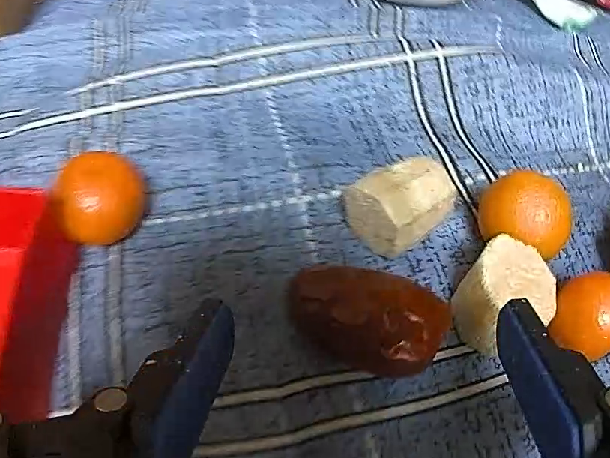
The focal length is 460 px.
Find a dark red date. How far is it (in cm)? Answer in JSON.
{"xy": [372, 318], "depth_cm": 12.1}
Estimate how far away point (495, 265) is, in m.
0.140
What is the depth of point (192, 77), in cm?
20.5
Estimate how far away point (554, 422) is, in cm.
7.3
